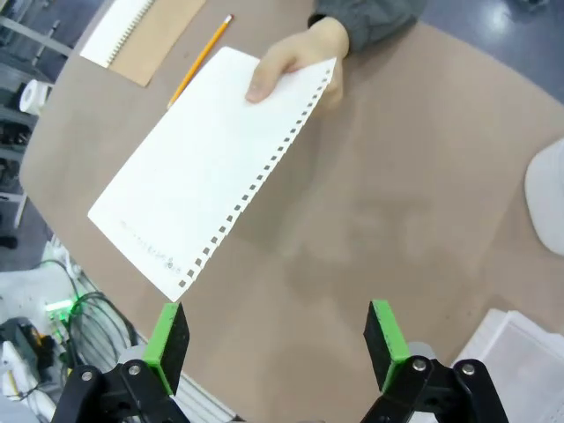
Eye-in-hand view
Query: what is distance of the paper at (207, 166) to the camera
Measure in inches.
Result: 9 inches
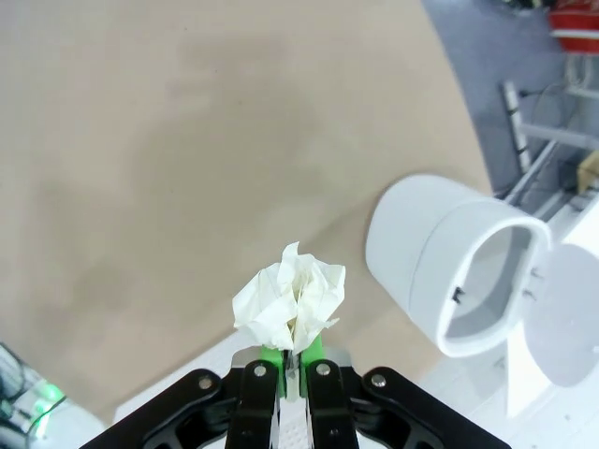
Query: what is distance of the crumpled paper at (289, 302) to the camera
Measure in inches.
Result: 4 inches
